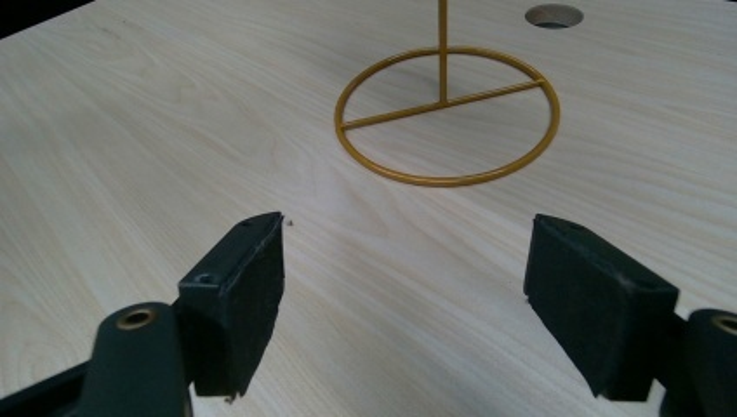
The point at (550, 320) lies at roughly 9 cm from the camera.
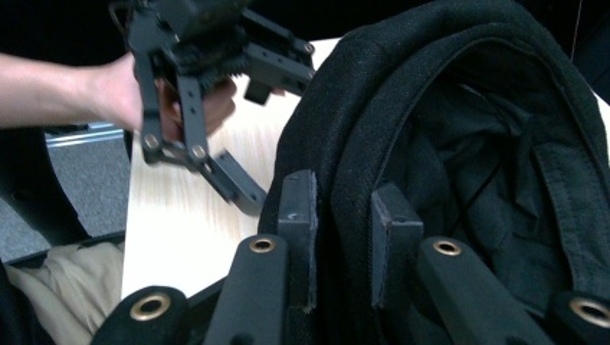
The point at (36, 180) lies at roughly 42 cm from the camera.
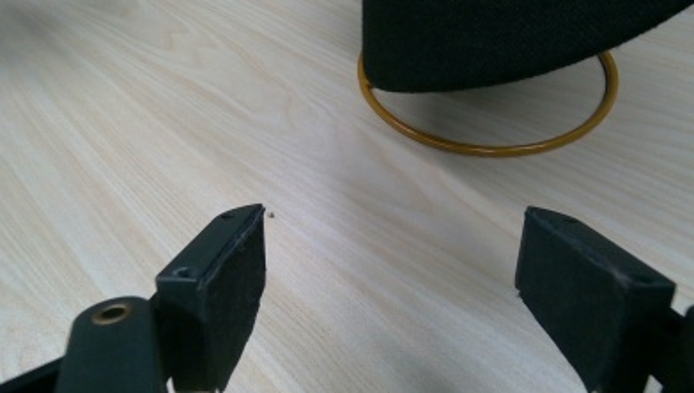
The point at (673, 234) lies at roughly 17 cm from the camera.
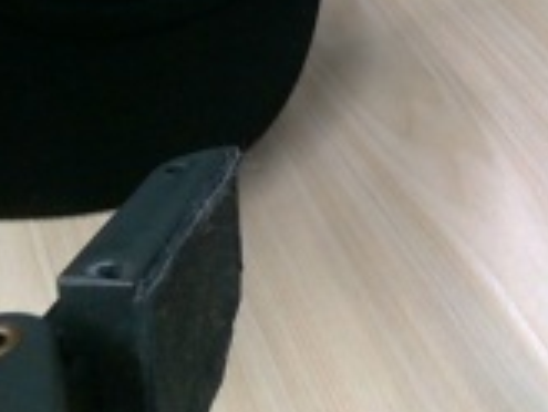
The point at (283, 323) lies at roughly 27 cm from the camera.
